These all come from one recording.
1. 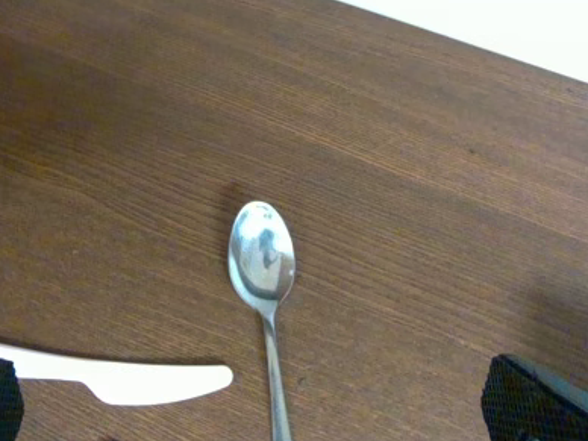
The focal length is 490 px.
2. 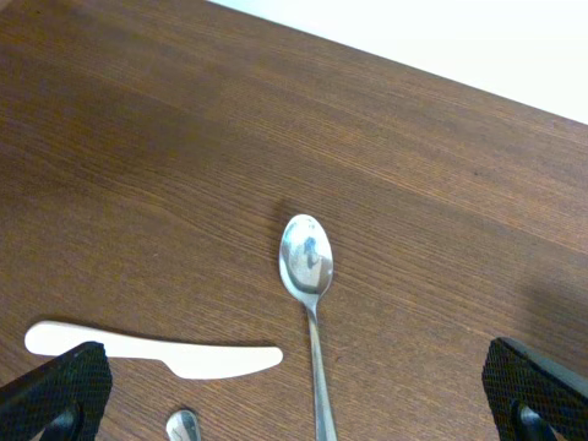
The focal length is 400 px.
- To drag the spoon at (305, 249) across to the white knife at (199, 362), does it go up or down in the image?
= down
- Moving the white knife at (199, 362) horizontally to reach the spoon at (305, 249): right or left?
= right
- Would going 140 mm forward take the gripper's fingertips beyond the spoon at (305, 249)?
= no
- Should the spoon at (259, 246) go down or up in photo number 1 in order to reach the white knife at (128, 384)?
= down
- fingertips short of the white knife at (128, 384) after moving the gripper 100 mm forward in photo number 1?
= yes
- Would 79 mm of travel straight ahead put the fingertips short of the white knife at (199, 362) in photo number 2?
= yes
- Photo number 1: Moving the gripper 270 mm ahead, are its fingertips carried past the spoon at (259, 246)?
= yes
